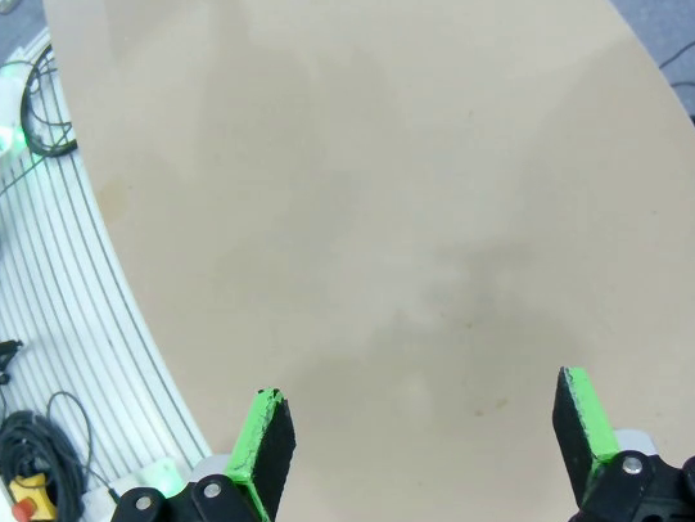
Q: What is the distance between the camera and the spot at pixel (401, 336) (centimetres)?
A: ~40.8 centimetres
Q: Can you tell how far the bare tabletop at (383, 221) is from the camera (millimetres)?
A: ~415 millimetres
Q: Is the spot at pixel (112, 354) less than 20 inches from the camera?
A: no
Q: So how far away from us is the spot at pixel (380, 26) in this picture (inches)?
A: ~16.6 inches
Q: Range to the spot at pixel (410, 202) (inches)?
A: ~16.2 inches
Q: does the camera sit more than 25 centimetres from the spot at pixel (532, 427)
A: yes
